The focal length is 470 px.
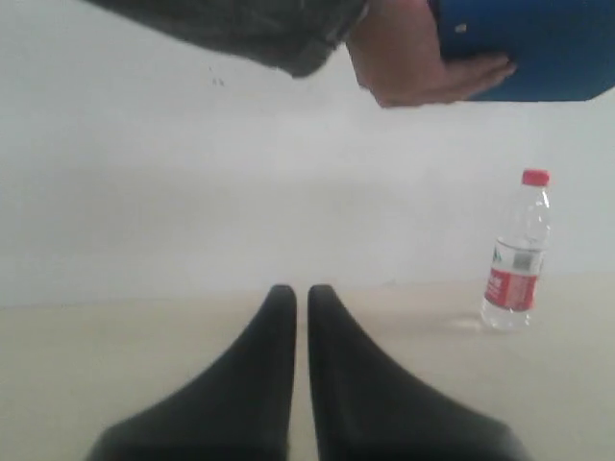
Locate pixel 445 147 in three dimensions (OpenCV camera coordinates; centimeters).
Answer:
(20.8, -9.2, 70.6)

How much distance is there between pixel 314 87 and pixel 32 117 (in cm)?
34.3

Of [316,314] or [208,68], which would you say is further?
[208,68]

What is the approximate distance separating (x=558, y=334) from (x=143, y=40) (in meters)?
0.662

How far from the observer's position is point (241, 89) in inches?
23.90

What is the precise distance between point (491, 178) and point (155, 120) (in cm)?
50.6

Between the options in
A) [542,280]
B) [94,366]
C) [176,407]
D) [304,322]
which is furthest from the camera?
[542,280]

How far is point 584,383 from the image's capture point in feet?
1.793

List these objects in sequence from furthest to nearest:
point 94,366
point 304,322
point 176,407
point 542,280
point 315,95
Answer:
point 542,280, point 315,95, point 94,366, point 304,322, point 176,407

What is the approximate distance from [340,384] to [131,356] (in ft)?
1.669

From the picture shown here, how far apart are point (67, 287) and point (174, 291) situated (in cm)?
13.4

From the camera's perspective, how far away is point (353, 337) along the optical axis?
9.0 cm

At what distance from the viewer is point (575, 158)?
0.790 m

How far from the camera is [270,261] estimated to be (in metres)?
0.690

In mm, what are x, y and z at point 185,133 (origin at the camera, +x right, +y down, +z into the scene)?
(-153, -97, 605)

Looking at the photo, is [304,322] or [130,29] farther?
[130,29]

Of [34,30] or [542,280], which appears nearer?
[34,30]

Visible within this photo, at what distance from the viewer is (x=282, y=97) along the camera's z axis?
0.623 metres

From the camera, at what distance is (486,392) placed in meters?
0.513

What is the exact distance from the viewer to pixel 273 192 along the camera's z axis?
0.659 m

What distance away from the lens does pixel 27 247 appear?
59.8 centimetres

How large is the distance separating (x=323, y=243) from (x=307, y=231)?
0.107 feet

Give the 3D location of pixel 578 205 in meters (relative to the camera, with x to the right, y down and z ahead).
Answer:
(0.468, -0.007, 0.821)
